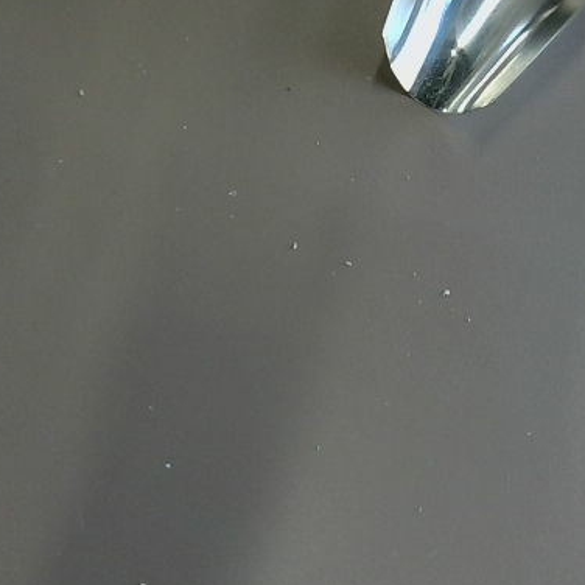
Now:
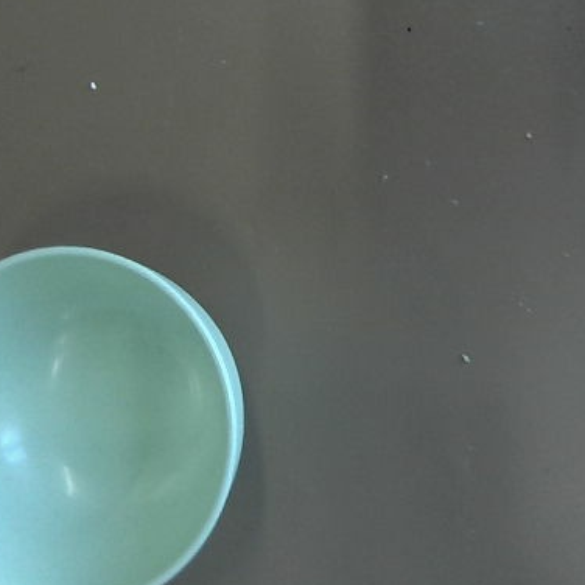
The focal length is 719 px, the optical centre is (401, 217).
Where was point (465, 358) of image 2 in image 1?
[81, 93]
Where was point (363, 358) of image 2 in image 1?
[0, 72]
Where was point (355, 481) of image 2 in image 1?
out of view
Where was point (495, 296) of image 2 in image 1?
[122, 53]
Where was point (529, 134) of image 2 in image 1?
out of view
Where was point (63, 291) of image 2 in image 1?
out of view
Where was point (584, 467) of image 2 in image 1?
[144, 198]
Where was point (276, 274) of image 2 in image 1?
out of view
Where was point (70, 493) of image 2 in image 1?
out of view
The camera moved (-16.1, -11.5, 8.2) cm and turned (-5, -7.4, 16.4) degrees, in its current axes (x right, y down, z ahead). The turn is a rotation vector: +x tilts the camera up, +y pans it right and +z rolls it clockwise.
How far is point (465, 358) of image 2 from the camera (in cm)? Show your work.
Same point in image 1: (81, 93)
Lens distortion: small
With the camera's turn undone = (81, 93) rotated by (5, 7.4, -16.4) degrees = (153, 116)
Parallax in x = 153 - 465 = -312 px
Pixels from centre = 153 - 401 = -248 px
Depth = (focal length * move right - pixels from centre * move ahead) / parallax = (719 * (-16.1) - (-248) * 8.2) / (-312) = (-11575.9 - (-2033.6)) / (-312) = -9542.3 / (-312) = 30.6 cm
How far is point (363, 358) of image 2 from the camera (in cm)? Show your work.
Same point in image 1: (0, 72)
Lens distortion: small
With the camera's turn undone = (0, 72) rotated by (5, 7.4, -16.4) degrees = (77, 119)
Parallax in x = 77 - 363 = -286 px
Pixels from centre = 77 - 401 = -324 px
Depth = (focal length * move right - pixels from centre * move ahead) / parallax = (719 * (-16.1) - (-324) * 8.2) / (-286) = (-11575.9 - (-2656.8)) / (-286) = -8919.1 / (-286) = 31.2 cm
